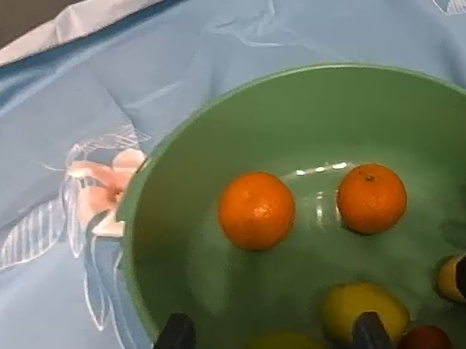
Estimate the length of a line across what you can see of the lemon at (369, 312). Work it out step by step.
True size ≈ 4.2 cm
Opposite edges: (321, 314), (407, 311)
Size in the image = √((407 - 321)² + (314 - 311)²) = 86 px
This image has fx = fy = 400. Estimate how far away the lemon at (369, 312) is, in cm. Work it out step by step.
Distance = focal length × true size / size in the image = 400 × 4.2 / 86 = 19.5 cm
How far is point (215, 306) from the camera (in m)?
0.220
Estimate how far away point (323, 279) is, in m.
0.232
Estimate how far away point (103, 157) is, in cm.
28.5
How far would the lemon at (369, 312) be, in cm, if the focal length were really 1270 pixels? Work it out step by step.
Distance = focal length × true size / size in the image = 1270 × 4.2 / 86 = 62.0 cm
